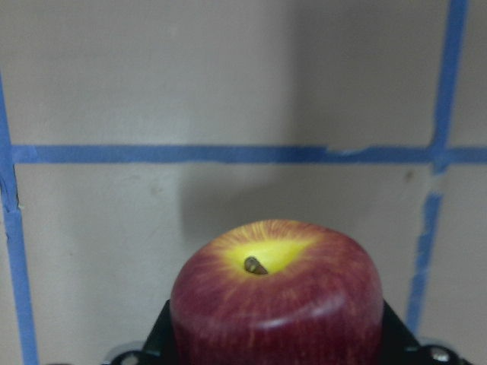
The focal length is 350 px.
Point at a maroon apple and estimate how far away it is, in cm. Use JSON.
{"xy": [278, 292], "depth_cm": 11.6}
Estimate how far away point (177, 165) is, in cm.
19.6
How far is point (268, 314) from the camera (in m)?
0.110
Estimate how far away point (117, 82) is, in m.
0.184
